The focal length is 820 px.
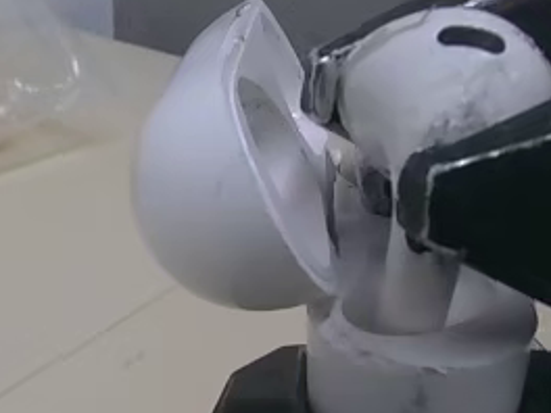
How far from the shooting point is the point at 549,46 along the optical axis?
71 mm

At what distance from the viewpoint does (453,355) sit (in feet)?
0.22

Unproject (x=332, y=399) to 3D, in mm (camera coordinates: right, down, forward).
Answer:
(5, 17, 70)

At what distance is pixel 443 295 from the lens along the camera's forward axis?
6.9 cm

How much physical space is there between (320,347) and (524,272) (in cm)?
1.9

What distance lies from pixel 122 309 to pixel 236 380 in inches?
11.25

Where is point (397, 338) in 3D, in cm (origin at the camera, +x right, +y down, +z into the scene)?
(1.0, 1.1, 6.8)

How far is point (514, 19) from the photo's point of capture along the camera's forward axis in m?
0.07

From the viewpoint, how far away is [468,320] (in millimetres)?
69

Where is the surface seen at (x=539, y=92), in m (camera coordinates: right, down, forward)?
(0.020, -0.009, 0.063)

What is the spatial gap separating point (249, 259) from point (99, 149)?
0.46 meters

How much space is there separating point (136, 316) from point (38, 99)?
0.673ft

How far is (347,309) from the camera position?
7.1 cm

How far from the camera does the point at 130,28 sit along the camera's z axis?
854 millimetres

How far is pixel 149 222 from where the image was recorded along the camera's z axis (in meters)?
0.07

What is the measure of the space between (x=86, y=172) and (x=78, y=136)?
0.06 meters

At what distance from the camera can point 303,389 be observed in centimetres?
7.6
